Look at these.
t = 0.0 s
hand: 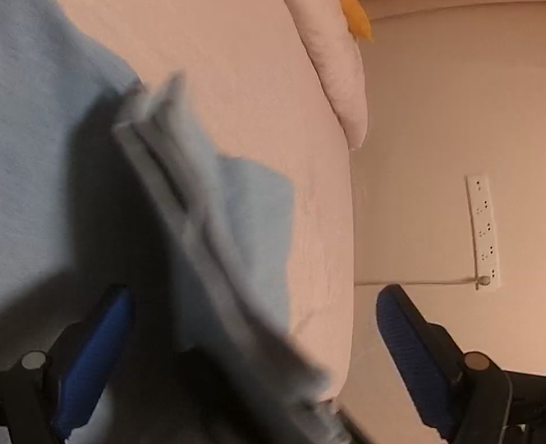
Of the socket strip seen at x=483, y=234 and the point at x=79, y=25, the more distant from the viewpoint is the socket strip seen at x=483, y=234.
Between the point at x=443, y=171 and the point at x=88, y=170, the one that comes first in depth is the point at x=88, y=170.
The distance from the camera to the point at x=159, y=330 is 16.9 cm.
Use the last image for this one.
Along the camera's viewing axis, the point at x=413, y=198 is 120.0 cm out.
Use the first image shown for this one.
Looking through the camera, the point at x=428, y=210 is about 116.8 cm away.
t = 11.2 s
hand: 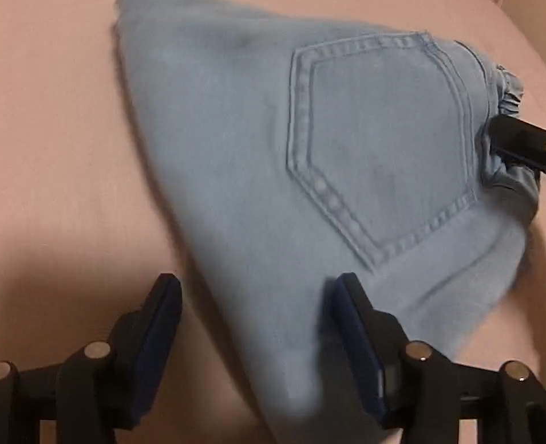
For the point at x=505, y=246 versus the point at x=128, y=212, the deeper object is the point at x=505, y=246.
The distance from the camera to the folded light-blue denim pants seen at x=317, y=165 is 12.9 cm.
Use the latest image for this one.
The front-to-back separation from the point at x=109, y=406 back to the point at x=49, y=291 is 3.9 cm.
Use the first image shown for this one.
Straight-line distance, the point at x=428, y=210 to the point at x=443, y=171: 16.2 cm.
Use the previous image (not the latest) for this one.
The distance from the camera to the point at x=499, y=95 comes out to 113.0 cm.
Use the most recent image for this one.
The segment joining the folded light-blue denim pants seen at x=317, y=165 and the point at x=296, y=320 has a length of 5.7 cm.
